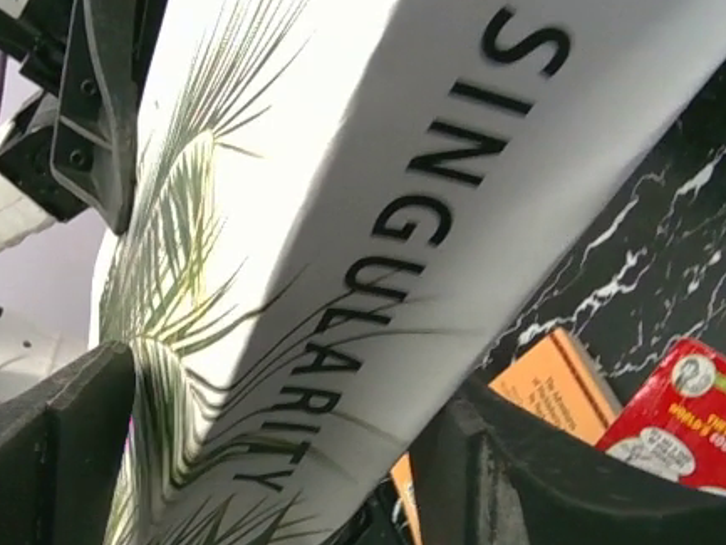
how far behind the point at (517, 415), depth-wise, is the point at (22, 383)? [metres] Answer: roughly 0.450 m
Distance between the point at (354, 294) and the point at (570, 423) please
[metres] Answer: roughly 0.426 m
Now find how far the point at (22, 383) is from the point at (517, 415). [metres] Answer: roughly 0.540 m
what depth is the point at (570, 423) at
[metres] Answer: roughly 0.481 m
